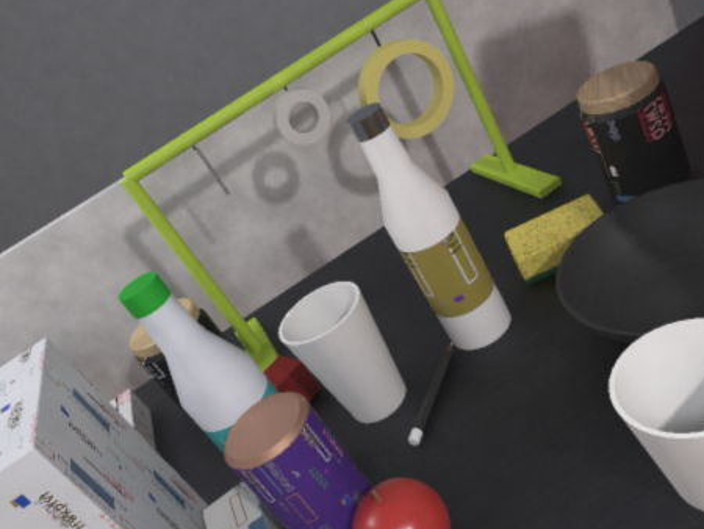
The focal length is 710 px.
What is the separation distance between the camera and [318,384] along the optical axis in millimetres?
713

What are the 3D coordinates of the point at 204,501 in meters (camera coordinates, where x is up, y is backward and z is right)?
(-0.213, -0.643, -0.132)

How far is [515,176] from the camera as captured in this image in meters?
0.83

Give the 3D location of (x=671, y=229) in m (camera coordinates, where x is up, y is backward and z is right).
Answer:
(0.030, -0.589, 0.274)

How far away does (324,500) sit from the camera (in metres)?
0.48

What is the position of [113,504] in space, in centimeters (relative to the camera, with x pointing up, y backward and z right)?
(-15.3, -45.9, -15.1)

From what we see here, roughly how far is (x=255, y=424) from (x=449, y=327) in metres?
0.21

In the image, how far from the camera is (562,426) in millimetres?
508

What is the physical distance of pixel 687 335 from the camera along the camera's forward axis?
41.2 centimetres

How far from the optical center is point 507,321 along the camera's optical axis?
63.1cm

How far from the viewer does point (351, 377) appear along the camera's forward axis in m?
0.59

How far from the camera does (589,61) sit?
106.1 centimetres

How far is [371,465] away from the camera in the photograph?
579mm
